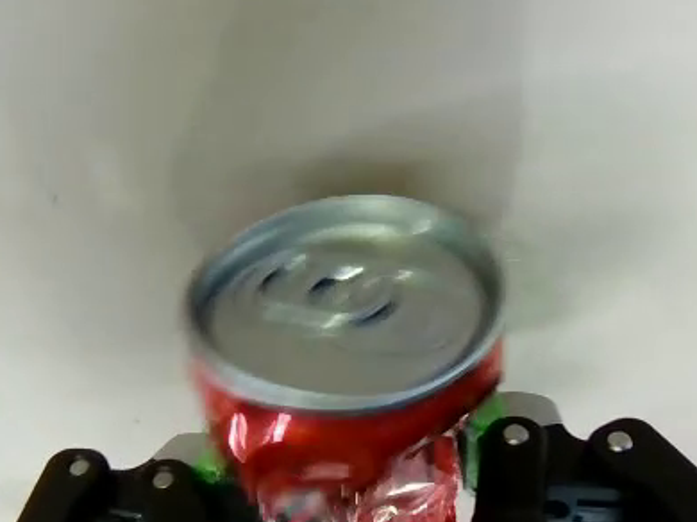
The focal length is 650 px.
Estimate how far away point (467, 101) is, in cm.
11.9
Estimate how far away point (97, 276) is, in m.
0.14
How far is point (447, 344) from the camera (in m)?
0.10
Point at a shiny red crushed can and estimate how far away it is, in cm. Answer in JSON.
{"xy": [345, 317], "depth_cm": 10.4}
